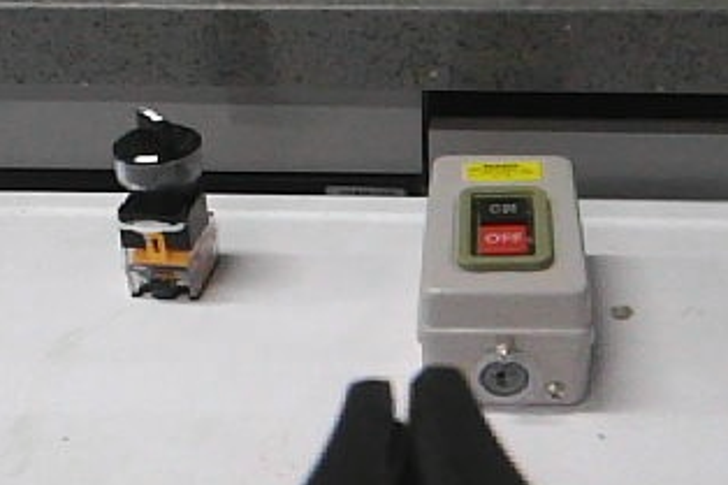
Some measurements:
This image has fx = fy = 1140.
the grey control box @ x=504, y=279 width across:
5.5 cm
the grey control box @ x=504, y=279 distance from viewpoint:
38.1 cm
